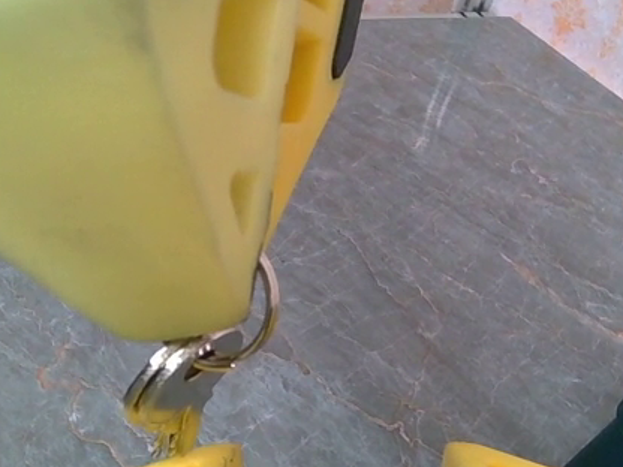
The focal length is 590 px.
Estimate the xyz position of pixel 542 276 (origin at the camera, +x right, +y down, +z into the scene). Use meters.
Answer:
(0.163, 0.030, 0.402)

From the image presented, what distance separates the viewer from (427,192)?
1.478 ft

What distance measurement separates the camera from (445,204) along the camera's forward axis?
44.3 cm

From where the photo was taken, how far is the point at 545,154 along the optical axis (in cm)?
52.3

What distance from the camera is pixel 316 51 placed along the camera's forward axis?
0.071 m

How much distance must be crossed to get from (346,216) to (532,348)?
152mm

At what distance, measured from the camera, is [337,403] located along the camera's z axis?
0.996 feet

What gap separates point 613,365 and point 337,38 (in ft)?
1.148

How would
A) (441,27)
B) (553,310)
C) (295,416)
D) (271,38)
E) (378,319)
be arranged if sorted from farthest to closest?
(441,27) > (553,310) > (378,319) > (295,416) > (271,38)

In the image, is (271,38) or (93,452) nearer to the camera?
(271,38)

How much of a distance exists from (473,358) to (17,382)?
0.800 ft

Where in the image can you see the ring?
(255, 315)

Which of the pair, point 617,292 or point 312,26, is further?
point 617,292

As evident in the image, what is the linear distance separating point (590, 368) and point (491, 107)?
0.999ft

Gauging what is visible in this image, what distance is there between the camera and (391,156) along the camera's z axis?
47.8 cm

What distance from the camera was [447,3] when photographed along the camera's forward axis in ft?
2.686

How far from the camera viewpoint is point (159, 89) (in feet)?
0.131

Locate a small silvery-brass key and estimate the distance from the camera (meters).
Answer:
(165, 398), 0.065 meters

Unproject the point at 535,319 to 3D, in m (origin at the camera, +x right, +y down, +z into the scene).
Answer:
(0.145, 0.056, 0.370)
